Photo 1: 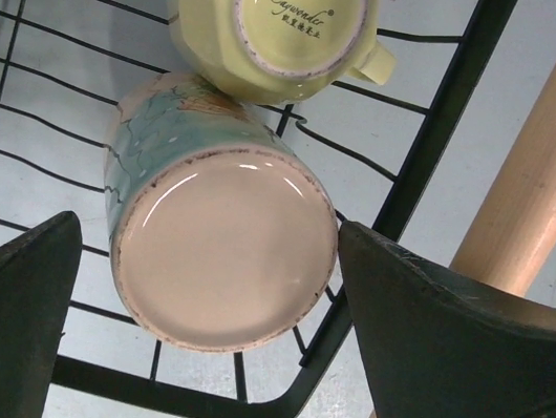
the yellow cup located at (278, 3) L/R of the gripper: right
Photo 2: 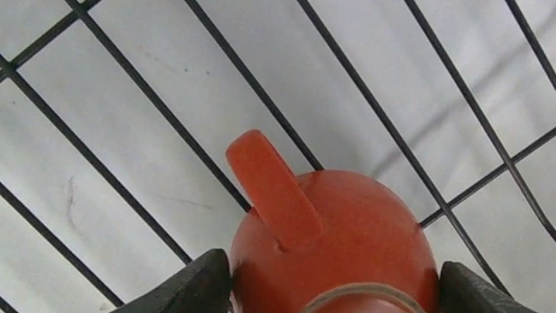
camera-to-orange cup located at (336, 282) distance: 0.12 m
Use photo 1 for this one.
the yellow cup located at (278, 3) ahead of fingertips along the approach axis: 0.06 m
